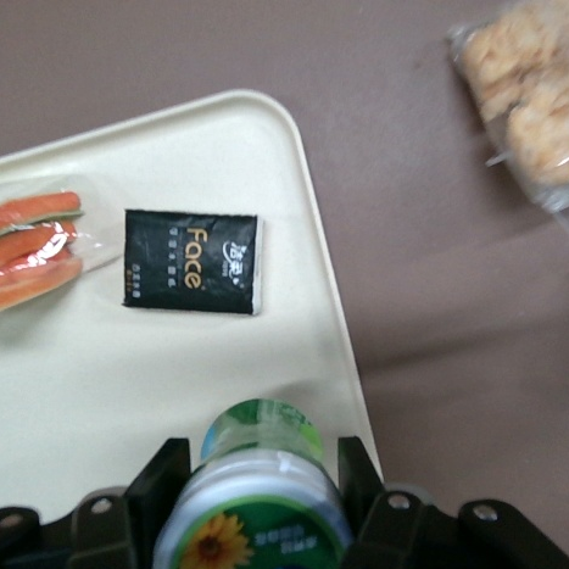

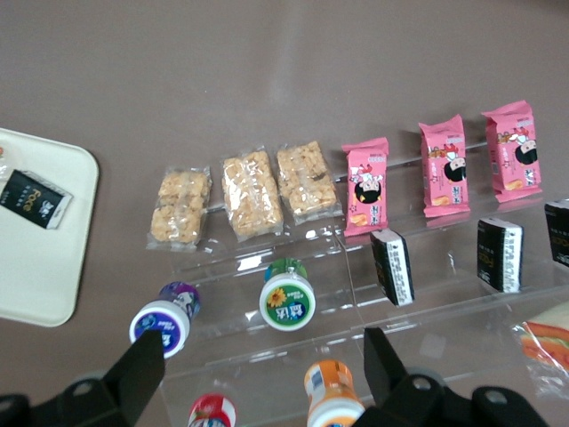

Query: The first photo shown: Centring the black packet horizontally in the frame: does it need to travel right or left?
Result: right
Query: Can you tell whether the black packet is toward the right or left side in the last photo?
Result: right
